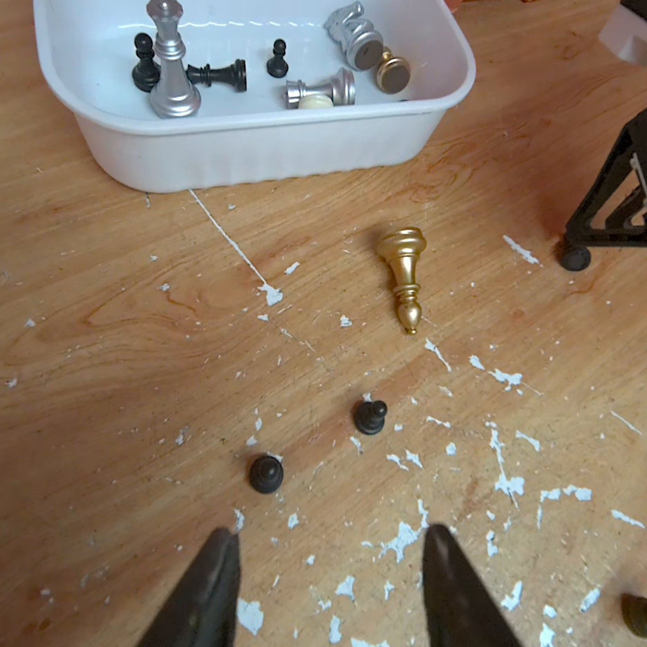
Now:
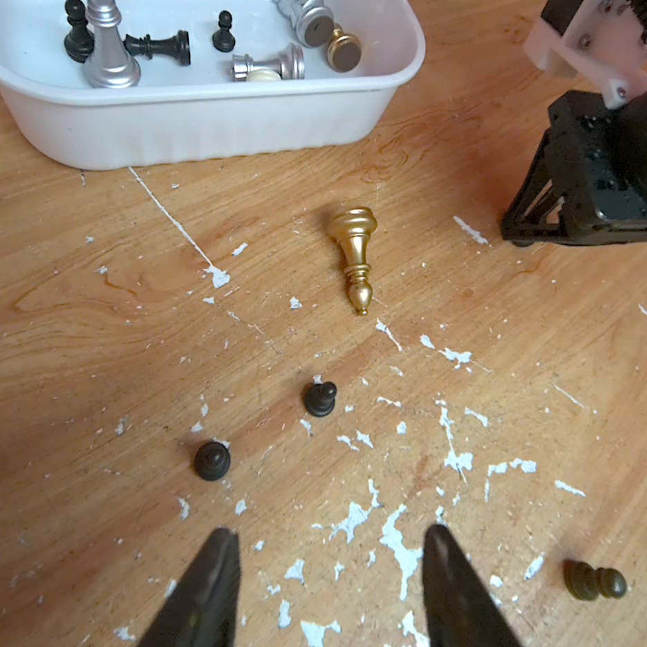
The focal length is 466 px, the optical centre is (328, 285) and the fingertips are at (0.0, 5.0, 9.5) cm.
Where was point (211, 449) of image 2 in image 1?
[265, 462]
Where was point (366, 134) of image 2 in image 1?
[415, 154]
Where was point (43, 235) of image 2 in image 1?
[112, 254]
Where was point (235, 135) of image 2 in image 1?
[288, 158]
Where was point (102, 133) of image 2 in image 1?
[167, 159]
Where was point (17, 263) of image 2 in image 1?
[89, 280]
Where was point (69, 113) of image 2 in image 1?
[138, 142]
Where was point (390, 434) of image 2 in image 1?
[439, 455]
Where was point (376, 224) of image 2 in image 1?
[425, 244]
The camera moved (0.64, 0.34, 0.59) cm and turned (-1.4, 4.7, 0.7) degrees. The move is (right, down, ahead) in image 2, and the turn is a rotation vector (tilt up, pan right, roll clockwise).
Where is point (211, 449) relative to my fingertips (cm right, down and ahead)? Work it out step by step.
In image 1: (265, 462)
Lens distortion: small
Corrected for the turn = (265, 462) rotated by (1.4, -4.7, -0.7) degrees = (228, 453)
Disparity in x = 228 - 211 = 17 px
Pixels from centre = 228 - 328 = -100 px
Depth = (focal length * move right - pixels from centre * move ahead) / disparity = (466 * 0.64 - (-100) * 0.59) / 17 = (298.24 - (-59)) / 17 = 357.24 / 17 = 21.0 cm
Right of the camera: about -5.3 cm
Down from the camera: about 6.9 cm
Offset = (right, down, depth) - fingertips = (-5.3, 6.9, 21.0) - (0.0, 5.0, 9.5) = (-5.3, 1.9, 11.5) cm
Between the fingers? no
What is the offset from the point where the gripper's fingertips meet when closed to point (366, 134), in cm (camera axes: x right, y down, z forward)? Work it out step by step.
In image 1: (415, 154)
Lens distortion: small
Corrected for the turn = (415, 154) rotated by (1.4, -4.7, -0.7) degrees = (375, 142)
Disparity in x = 375 - 366 = 9 px, too small to triangulate
Depth: about 31.4 cm
Right of the camera: about 2.6 cm
Down from the camera: about -9.5 cm
Offset = (right, down, depth) - fingertips = (2.6, -9.5, 31.4) - (0.0, 5.0, 9.5) = (2.6, -14.5, 21.9) cm
Between the fingers? no
